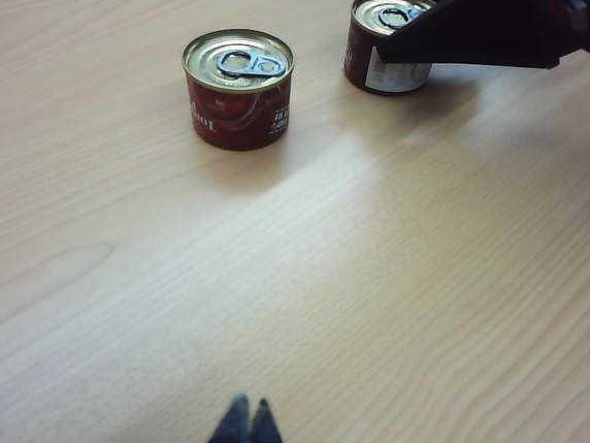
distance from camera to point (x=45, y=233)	8.2 inches
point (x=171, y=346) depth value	7.0 inches
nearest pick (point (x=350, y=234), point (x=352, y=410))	Point (x=352, y=410)
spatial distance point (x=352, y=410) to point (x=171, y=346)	2.8 inches
